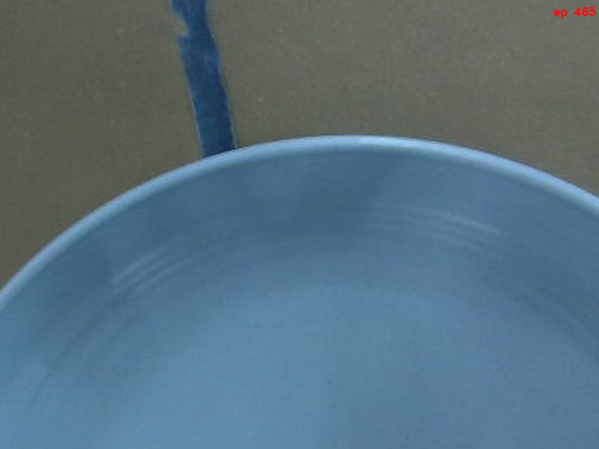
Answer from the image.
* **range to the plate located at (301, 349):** 160mm
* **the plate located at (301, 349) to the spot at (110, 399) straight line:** 49mm
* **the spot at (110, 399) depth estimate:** 159mm
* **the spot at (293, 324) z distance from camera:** 161mm
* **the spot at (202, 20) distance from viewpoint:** 177mm
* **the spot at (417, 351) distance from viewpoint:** 159mm
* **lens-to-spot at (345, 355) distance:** 160mm
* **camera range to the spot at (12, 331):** 146mm
